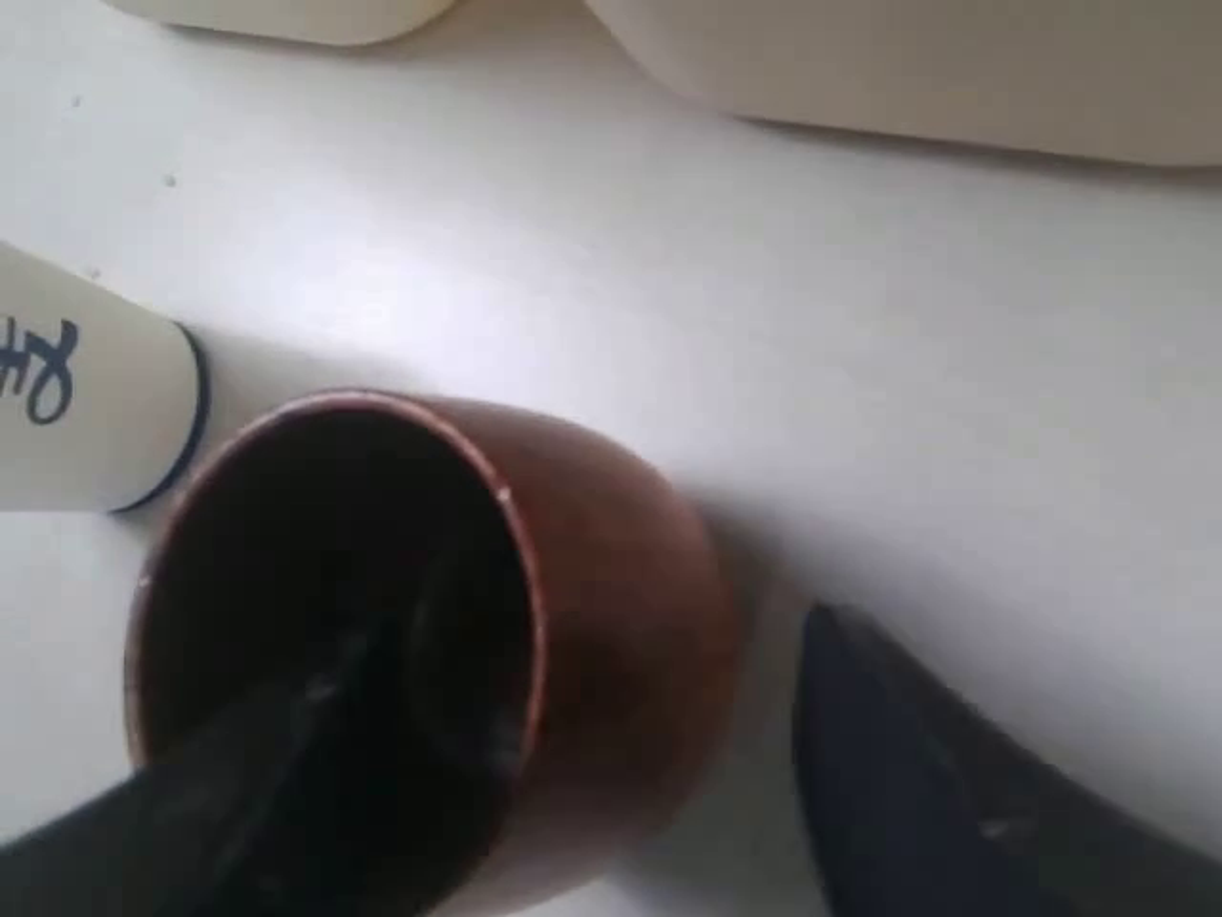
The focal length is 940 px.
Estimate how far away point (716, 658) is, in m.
0.140
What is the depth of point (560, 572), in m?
0.109
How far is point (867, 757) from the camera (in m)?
0.087
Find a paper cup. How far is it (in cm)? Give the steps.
Pixel: (104, 381)
Edge pixels: (104, 291), (104, 509)
Size in the image = 509 - 291 = 218 px
Actual size ≈ 5.4 cm
Distance = focal length · actual size / size in the image = 940 · 5.4 / 218 = 23.3 cm
